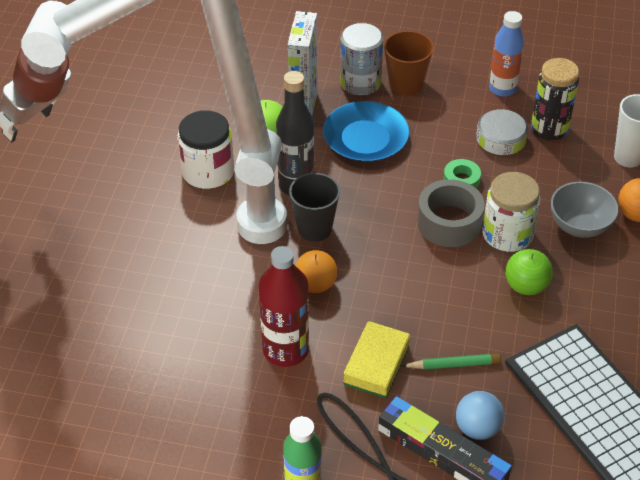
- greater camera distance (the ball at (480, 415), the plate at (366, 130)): plate
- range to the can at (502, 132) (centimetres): 206
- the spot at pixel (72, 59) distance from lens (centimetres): 224
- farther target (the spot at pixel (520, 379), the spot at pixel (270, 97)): spot at pixel (270, 97)
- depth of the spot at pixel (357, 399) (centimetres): 174
